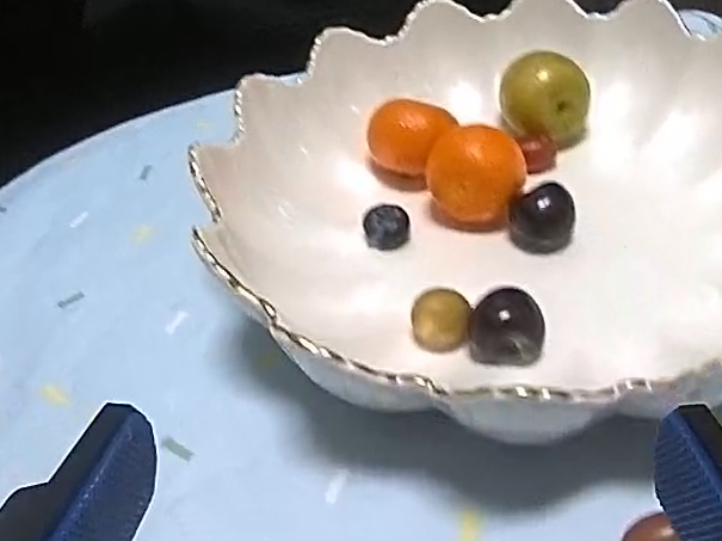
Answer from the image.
Set the gripper width for the green round fruit at (541,90): how wide is it?

48 mm.

Depth to the green round fruit at (541,90), please.

358 mm.

At what distance from the camera does the white scalloped gold-rimmed dish appear?

331 mm.

